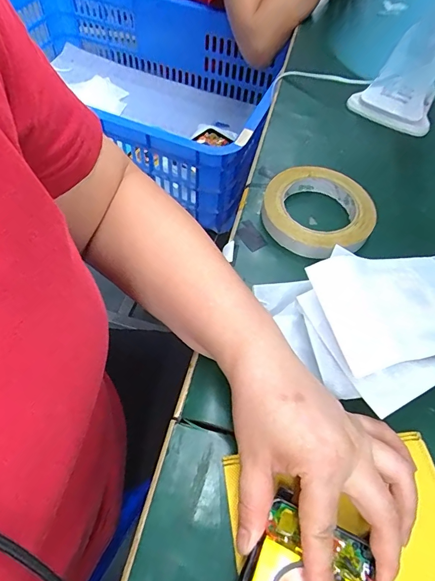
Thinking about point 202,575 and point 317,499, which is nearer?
point 317,499

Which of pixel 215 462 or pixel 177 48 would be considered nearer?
pixel 215 462

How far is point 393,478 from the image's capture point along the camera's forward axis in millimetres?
243

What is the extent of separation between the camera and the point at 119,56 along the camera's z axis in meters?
0.94

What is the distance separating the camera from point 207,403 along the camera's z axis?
31.1cm

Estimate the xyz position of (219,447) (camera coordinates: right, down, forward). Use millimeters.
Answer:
(2, 116, 291)

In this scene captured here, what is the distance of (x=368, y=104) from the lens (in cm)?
53.6

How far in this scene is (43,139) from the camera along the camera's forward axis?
0.767ft

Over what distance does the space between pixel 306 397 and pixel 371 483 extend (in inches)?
2.38

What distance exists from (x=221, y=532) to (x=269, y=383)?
0.347 ft

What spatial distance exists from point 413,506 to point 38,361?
23.7cm

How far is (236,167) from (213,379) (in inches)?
15.46

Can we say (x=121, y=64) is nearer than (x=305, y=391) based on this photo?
No

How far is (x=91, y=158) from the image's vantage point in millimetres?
284

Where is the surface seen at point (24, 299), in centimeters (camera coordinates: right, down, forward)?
(-9.5, 0.4, 19.5)

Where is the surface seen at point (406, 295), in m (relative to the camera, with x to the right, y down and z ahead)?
(0.150, 0.004, 0.312)

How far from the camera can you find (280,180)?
434 mm

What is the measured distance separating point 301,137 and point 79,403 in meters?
0.44

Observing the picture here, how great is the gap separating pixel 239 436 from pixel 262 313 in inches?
3.56

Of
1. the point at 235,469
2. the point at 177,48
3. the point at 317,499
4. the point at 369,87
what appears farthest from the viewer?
the point at 177,48

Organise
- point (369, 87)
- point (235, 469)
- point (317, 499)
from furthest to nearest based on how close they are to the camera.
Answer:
1. point (369, 87)
2. point (235, 469)
3. point (317, 499)

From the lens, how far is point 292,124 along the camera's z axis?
54.2cm

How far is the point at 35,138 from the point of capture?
228 millimetres
